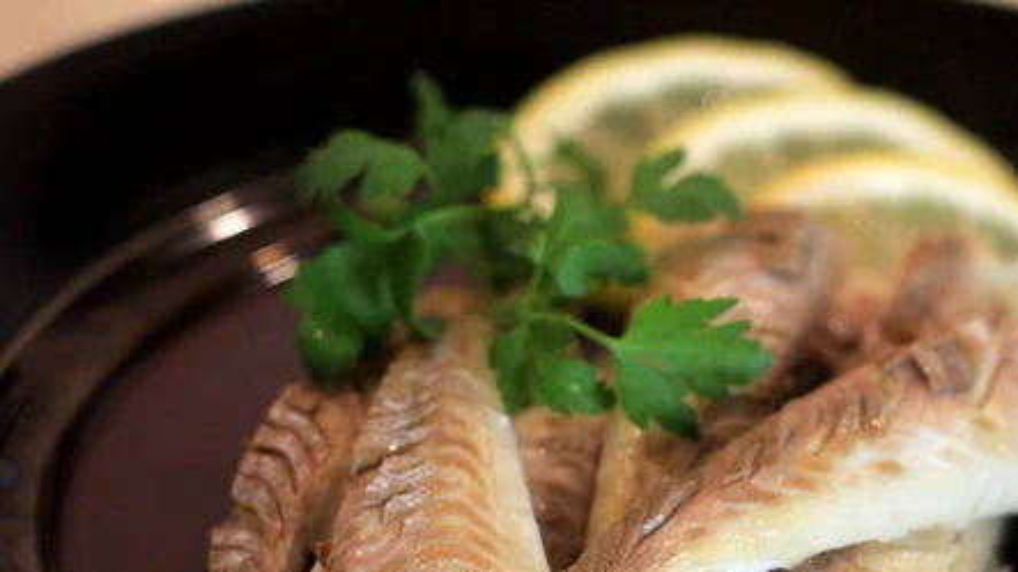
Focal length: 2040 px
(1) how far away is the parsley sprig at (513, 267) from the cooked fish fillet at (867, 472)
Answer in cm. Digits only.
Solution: 7.8
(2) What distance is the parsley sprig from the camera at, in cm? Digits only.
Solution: 34.4
